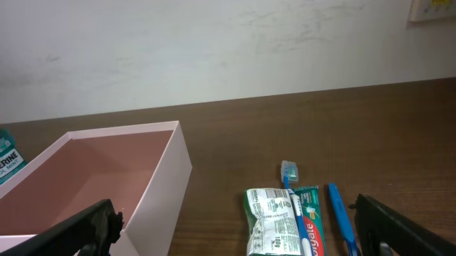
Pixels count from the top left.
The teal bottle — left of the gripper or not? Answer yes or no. Yes
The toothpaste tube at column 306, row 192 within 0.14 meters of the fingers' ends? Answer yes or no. No
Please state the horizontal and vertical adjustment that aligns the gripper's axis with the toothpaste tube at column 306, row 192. 0.104 meters right / 0.131 meters down
